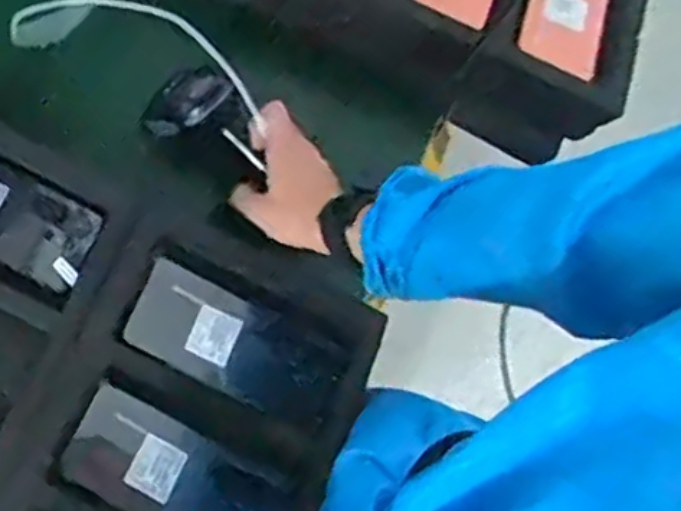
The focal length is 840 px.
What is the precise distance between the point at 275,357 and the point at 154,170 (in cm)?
18.7

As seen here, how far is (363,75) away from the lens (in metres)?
0.845

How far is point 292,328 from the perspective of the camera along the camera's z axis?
0.712m

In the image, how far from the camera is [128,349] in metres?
0.657

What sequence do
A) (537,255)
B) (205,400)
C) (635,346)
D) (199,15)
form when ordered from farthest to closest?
1. (199,15)
2. (205,400)
3. (537,255)
4. (635,346)

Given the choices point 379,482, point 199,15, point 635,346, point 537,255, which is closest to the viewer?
point 635,346

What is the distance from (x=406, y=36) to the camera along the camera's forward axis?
2.663 feet

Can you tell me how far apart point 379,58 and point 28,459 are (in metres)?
0.488

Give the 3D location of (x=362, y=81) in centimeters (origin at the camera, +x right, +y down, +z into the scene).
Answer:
(1.9, -17.2, 84.8)

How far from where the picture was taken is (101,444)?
636 mm

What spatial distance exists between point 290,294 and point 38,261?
21.2cm

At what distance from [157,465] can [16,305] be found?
0.558ft

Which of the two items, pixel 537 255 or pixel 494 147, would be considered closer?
pixel 537 255

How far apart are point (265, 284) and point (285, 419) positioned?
0.364 feet

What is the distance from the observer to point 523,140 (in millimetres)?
860

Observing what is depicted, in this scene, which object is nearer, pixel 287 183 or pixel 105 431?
pixel 105 431

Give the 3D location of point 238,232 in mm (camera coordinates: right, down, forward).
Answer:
(-85, -19, 703)

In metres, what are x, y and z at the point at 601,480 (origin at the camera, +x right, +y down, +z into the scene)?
(0.100, 0.089, 0.381)

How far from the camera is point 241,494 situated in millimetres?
659

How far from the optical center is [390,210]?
0.595 meters

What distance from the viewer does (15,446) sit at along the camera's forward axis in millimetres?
626

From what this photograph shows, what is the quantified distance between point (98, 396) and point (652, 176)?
418mm

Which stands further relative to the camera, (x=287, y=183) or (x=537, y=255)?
(x=287, y=183)
